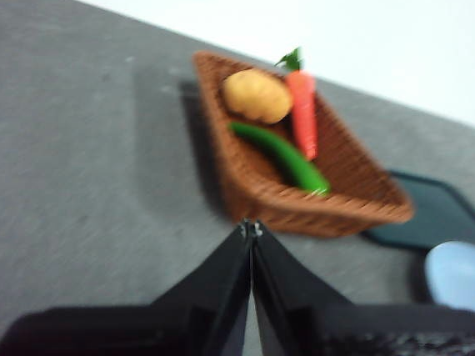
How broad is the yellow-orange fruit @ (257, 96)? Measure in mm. 66 mm
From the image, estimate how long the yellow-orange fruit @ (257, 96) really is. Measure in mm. 93 mm
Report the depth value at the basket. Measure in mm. 425 mm
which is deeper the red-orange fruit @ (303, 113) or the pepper the red-orange fruit
